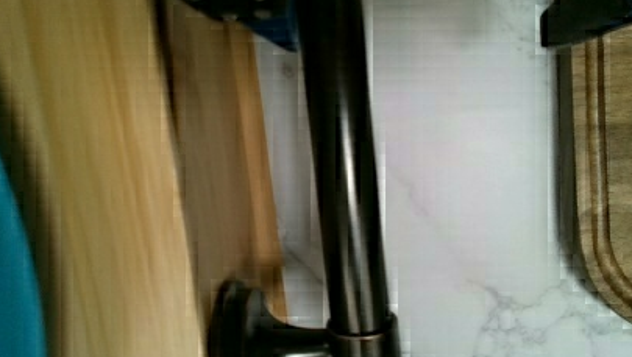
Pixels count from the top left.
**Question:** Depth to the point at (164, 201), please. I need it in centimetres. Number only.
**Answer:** 11.8

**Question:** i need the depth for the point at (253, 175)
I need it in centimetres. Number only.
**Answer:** 22.7

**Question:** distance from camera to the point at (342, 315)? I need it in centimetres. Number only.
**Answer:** 16.1

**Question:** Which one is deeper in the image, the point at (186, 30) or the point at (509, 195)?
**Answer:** point at (509, 195)

